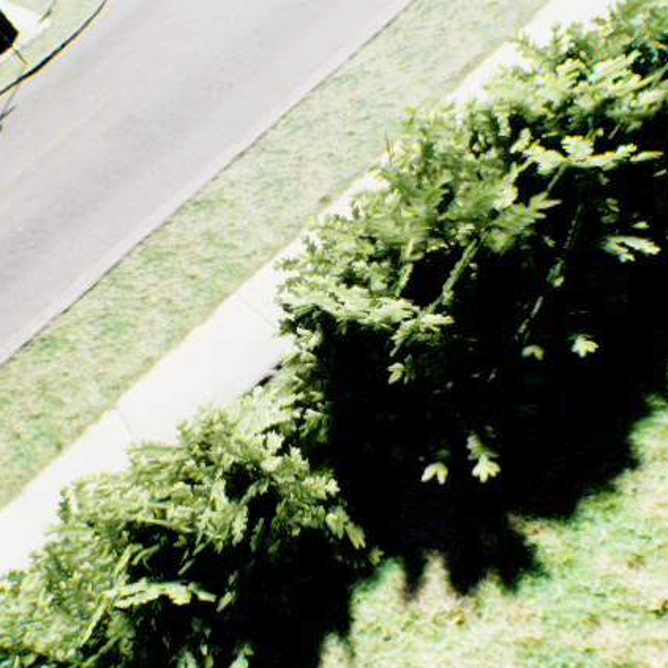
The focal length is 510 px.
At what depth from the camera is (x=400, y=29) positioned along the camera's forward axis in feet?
23.7

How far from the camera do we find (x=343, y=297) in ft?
11.1

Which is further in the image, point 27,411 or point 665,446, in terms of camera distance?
point 27,411

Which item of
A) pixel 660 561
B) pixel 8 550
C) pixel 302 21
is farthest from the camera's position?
pixel 302 21

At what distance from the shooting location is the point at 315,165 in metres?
6.23

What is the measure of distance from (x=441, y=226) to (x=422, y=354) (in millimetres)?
888

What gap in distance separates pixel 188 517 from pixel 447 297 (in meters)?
2.34

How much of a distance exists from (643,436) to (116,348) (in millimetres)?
5020

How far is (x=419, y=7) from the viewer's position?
24.1 ft

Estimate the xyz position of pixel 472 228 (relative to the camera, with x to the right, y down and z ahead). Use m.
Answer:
(0.97, -0.77, 3.73)

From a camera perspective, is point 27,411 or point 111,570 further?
point 27,411

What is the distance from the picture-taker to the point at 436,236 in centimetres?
362

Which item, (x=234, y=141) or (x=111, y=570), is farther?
(x=234, y=141)

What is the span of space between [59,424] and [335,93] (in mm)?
5506

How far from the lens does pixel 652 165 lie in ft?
13.0

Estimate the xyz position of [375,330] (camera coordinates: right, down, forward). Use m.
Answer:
(0.26, -0.03, 3.54)

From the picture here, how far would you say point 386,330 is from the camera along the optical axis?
11.7 ft

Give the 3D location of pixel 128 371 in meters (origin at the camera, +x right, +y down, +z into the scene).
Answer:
(-2.29, 0.41, 5.37)

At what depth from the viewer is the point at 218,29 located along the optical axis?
9.46 m

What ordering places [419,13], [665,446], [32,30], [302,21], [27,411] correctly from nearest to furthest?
[665,446], [27,411], [419,13], [302,21], [32,30]

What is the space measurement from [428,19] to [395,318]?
18.7ft

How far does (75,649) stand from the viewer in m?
3.18

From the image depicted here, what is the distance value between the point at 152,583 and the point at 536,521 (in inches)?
104
